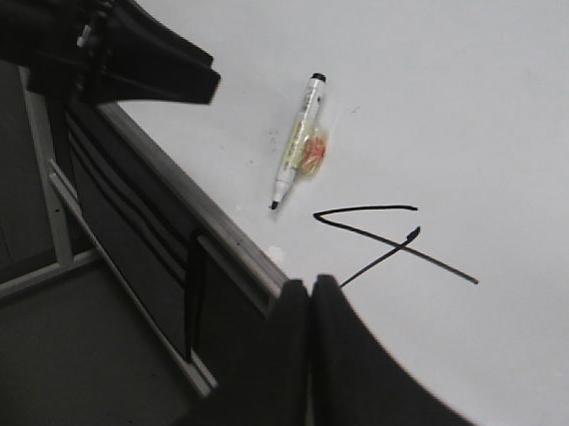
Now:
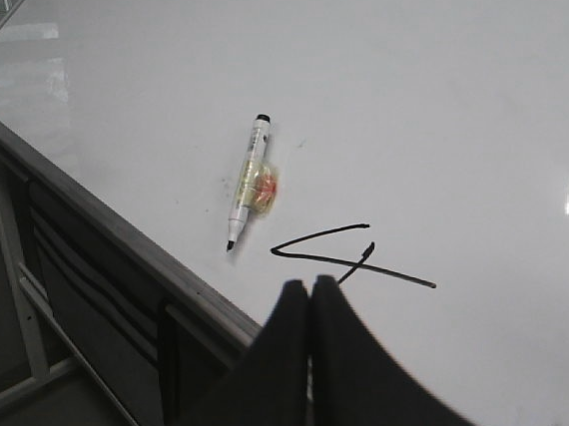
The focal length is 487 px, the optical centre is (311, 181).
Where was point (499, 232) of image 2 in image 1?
[551, 241]
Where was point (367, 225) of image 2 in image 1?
[415, 209]
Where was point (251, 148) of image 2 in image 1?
[304, 108]
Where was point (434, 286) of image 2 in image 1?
[476, 282]
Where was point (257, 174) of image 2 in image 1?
[307, 137]
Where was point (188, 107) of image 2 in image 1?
[239, 45]
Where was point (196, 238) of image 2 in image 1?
[239, 189]
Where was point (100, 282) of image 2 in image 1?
[133, 200]
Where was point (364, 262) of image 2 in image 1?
[407, 245]
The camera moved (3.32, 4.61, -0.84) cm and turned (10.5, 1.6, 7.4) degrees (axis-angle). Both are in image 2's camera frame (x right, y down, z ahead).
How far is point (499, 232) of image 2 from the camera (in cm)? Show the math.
Match in image 1: (551, 241)
Lens distortion: small
With the camera's turn undone = (551, 241) rotated by (-10.5, -1.6, -7.4) degrees = (554, 301)
Shift in y = 301 - 232 = 69 px
Pixels from centre = 301 - 181 = 120 px
Depth = (focal length · move down - pixels from centre · move ahead) / shift = (487 · 4.61 - 120 · (-0.84)) / 69 = (2245.07 - (-100.8)) / 69 = 2345.87 / 69 = 34.0 cm
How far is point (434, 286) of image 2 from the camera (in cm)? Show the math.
Match in image 1: (476, 282)
Lens distortion: small
With the camera's turn undone = (476, 282) rotated by (-10.5, -1.6, -7.4) degrees = (487, 355)
Shift in y = 355 - 286 = 69 px
Pixels from centre = 355 - 181 = 174 px
Depth = (focal length · move down - pixels from centre · move ahead) / shift = (487 · 4.61 - 174 · (-0.84)) / 69 = (2245.07 - (-146.16)) / 69 = 2391.23 / 69 = 34.7 cm
